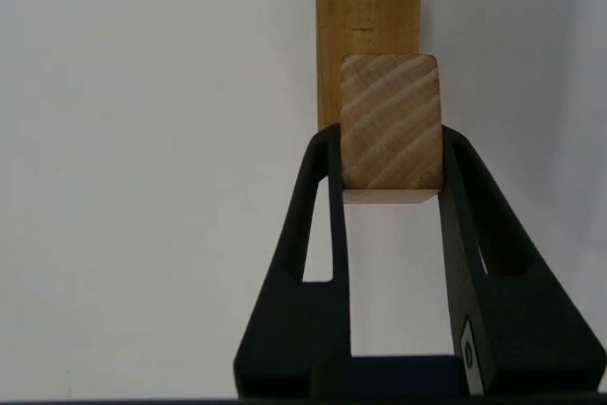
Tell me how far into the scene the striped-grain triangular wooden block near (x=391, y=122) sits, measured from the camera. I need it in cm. 10.9 cm
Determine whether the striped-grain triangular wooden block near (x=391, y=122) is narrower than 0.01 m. No
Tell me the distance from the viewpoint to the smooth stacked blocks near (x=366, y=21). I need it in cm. 12.7 cm
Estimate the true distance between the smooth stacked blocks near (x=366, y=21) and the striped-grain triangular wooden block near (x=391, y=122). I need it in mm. 35 mm
